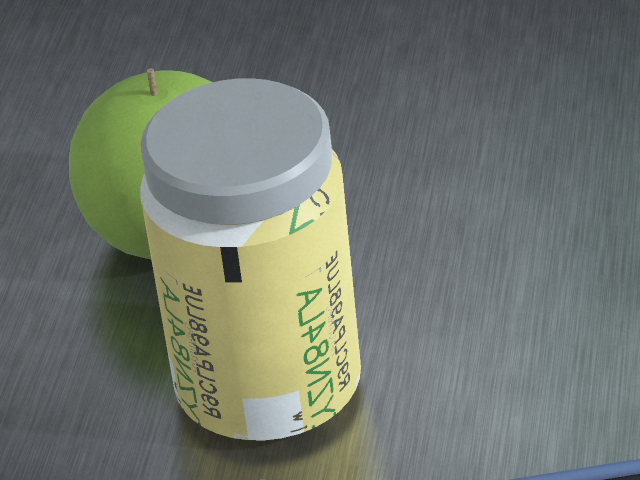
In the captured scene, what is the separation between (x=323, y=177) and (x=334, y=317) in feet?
0.173

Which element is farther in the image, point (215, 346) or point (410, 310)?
point (410, 310)

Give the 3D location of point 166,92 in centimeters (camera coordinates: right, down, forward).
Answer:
(-5.4, -5.2, 75.6)

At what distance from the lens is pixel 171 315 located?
0.685 metres

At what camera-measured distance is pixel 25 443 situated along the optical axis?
72.0cm

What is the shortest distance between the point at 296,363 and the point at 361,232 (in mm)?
115

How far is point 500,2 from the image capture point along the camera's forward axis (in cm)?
89.6

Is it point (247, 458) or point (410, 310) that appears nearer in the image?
point (247, 458)

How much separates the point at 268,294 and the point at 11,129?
0.229m

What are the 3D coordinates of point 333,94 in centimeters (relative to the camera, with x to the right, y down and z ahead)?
(0.5, -5.8, 85.6)

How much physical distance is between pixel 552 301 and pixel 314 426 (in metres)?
0.104

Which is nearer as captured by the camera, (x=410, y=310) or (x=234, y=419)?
(x=234, y=419)

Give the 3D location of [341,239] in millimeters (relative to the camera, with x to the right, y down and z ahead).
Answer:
(7, 0, 676)

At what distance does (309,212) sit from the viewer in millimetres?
656

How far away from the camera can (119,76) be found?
87.8 cm

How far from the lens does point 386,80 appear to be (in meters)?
0.860

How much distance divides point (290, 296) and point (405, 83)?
0.695ft

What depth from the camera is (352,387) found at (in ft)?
2.343

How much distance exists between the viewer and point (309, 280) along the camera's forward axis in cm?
66.7

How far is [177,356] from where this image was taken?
27.48 inches

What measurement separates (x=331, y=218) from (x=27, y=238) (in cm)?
17.9
